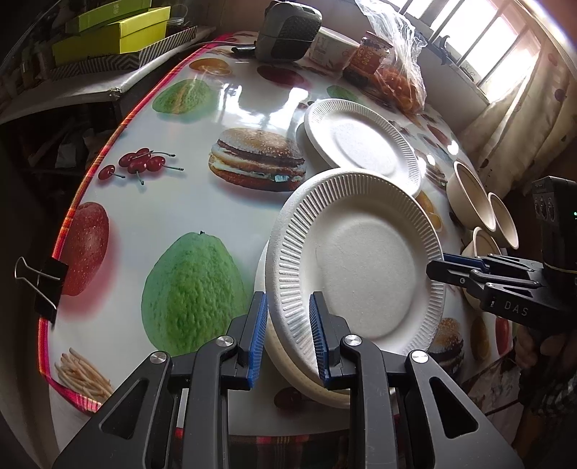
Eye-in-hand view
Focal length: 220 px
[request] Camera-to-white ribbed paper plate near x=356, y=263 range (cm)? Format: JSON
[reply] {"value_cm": 16.0}
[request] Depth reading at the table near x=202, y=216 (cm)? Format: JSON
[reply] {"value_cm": 16.3}
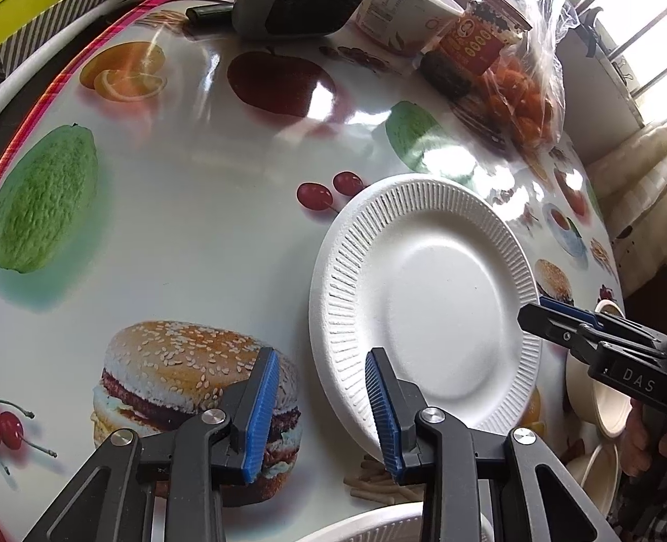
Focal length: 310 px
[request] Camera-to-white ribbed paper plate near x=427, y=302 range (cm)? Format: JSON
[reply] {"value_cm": 17.0}
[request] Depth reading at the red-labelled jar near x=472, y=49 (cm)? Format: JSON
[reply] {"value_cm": 23.2}
